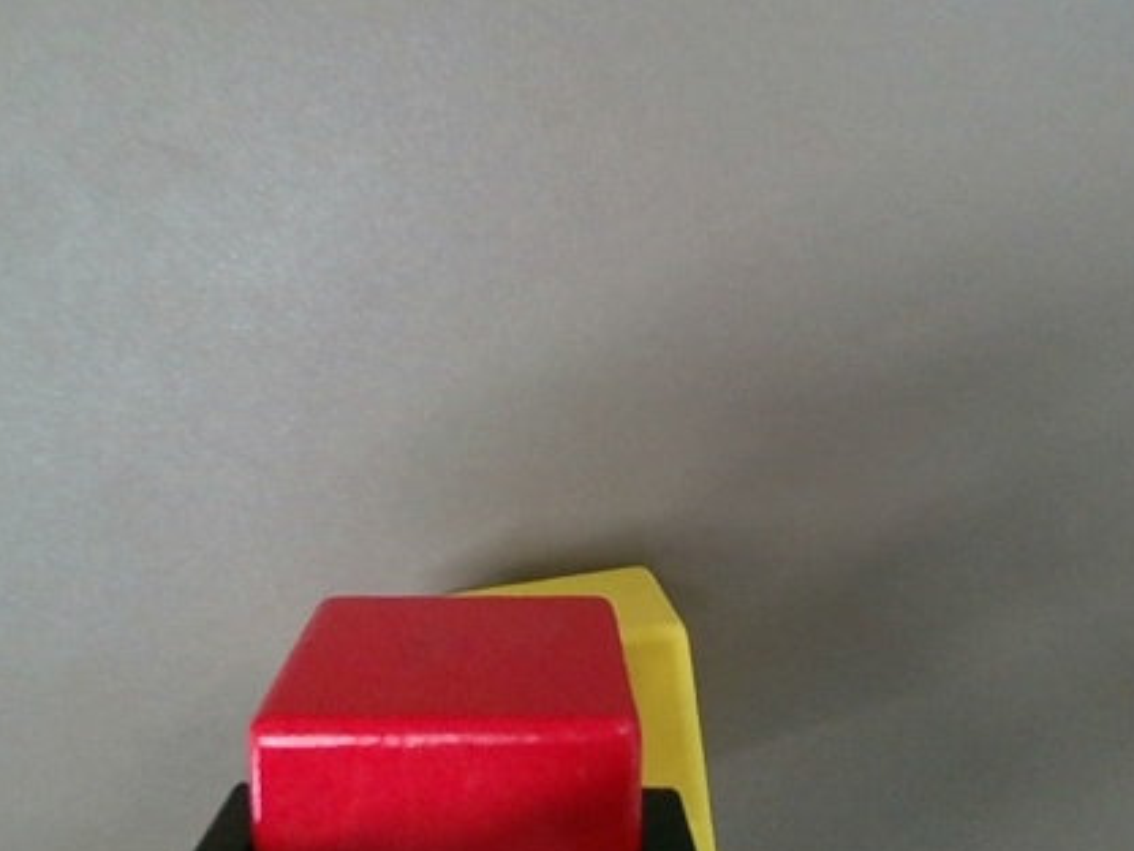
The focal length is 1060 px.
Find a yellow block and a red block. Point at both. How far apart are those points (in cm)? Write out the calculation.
Yellow block: at (654, 634), depth ≈ 18.9 cm
Red block: at (441, 743), depth ≈ 13.2 cm
Gap in the image plane ≈ 3.4 cm
Depth gap = 18.9 − 13.2 = 5.7 cm
Straight-line distance = √(gap in the image plane² + depth gap²) = √(3.4² + 5.7²) = 6.6 cm
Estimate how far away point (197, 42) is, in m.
0.217
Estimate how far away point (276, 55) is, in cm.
21.7
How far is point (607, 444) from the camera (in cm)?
22.8
